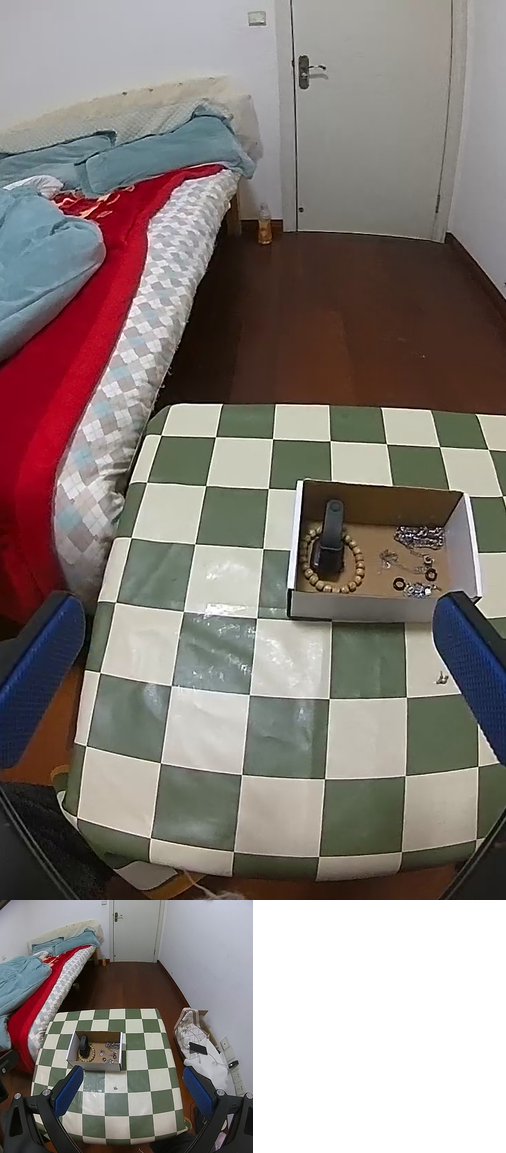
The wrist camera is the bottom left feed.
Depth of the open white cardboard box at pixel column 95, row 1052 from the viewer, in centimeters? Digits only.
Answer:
43.0
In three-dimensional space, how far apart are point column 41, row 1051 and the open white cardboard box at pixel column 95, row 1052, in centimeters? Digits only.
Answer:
25.5
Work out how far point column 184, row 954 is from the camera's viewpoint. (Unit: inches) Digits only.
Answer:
43.2
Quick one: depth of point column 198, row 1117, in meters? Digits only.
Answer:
0.535
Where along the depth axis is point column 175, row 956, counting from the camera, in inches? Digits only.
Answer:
52.8
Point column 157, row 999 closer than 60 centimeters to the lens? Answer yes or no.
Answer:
No.
